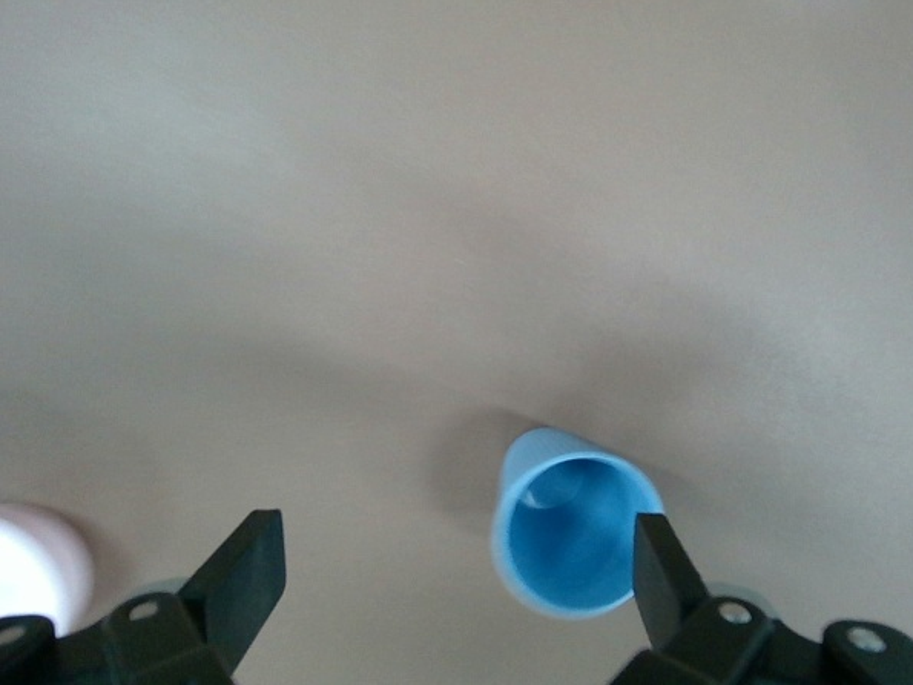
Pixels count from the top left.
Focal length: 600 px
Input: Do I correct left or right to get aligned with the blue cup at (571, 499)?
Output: right
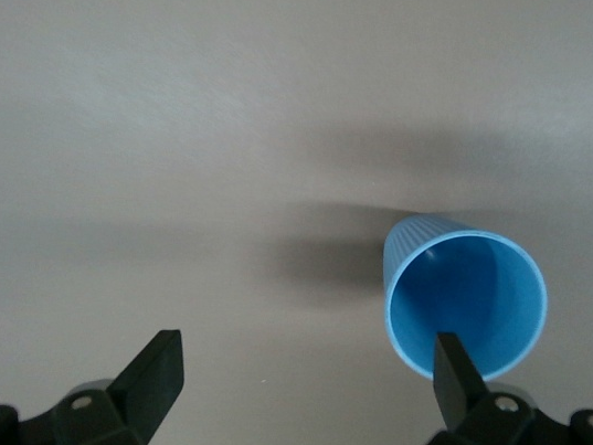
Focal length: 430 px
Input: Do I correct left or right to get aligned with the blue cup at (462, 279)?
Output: right
